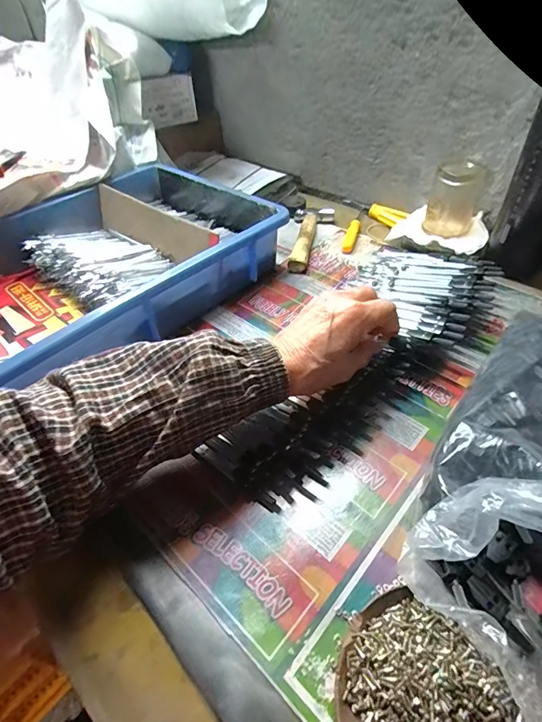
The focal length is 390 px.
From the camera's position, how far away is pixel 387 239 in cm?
53.3

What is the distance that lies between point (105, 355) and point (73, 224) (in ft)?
1.283

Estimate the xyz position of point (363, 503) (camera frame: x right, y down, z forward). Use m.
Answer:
(0.070, 0.108, 0.293)

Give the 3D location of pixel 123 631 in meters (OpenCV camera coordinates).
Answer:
(-0.093, 0.171, 0.244)

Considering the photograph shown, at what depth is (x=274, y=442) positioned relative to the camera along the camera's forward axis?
0.999 feet

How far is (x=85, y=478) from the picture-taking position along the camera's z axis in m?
0.222

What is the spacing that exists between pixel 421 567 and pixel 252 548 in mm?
112

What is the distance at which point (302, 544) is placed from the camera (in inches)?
10.87

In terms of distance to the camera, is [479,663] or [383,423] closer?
[479,663]

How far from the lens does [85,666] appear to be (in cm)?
23.3

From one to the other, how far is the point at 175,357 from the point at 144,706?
20.2 cm

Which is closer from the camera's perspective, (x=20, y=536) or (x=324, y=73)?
(x=20, y=536)

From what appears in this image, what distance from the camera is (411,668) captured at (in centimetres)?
20.7

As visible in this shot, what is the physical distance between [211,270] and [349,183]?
33.2 cm

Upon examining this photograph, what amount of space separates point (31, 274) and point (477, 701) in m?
0.605

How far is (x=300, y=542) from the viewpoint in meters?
0.277

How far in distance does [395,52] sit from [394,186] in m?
0.158

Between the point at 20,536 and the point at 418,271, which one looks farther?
the point at 418,271

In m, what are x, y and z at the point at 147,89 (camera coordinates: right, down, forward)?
(-0.186, -0.407, 0.580)

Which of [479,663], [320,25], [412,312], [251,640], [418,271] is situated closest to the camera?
[479,663]

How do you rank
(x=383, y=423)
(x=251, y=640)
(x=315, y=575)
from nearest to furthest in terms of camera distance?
(x=251, y=640)
(x=315, y=575)
(x=383, y=423)

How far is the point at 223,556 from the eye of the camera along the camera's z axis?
271 mm

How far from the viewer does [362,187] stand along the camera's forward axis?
60.5 cm
